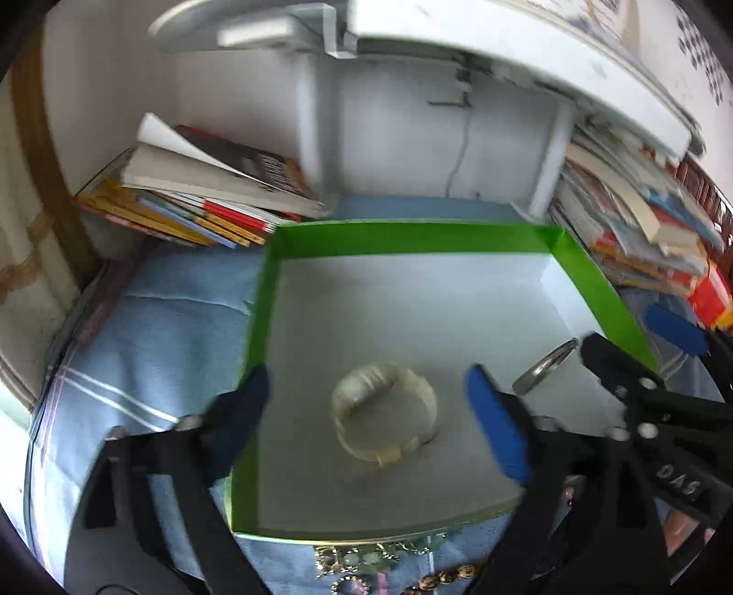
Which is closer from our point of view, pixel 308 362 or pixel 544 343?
pixel 308 362

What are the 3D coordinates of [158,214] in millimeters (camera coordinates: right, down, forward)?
(-242, -88, 255)

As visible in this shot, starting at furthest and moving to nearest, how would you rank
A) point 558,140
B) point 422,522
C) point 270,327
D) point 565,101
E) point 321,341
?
point 558,140 > point 565,101 > point 321,341 > point 270,327 > point 422,522

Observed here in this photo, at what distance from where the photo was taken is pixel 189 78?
25.4cm

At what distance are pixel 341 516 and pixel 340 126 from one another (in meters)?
0.43

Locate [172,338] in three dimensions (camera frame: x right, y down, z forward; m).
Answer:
(-0.176, 0.043, 0.211)

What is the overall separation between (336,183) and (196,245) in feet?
0.72

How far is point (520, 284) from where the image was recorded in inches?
9.98

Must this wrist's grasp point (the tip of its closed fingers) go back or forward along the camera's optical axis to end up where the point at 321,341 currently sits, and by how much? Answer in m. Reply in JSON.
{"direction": "forward", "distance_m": 0.071}

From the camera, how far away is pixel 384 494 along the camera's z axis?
0.14 metres

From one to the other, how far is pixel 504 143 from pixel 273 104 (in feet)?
1.14

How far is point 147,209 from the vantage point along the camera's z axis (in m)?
0.25

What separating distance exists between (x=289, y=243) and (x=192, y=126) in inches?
11.98

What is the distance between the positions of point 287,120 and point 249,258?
20.7cm

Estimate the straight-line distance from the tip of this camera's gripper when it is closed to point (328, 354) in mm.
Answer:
74

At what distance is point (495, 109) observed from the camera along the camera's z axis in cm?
32.2

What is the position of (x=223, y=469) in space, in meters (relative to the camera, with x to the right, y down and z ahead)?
(-0.041, 0.051, 0.061)

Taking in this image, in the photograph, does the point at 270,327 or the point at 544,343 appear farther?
the point at 544,343

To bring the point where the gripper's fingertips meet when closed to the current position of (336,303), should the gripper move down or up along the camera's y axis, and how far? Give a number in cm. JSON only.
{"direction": "up", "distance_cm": 2.5}

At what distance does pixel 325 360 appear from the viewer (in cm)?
19.4

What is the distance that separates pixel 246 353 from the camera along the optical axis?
129 mm

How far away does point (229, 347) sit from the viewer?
0.21m

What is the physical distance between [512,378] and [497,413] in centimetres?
14.5

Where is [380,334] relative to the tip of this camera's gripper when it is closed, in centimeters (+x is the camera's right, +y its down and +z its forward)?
(1.1, 0.0, 8.7)

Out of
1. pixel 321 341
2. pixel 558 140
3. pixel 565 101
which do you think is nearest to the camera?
pixel 321 341

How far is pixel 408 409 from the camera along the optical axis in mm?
164
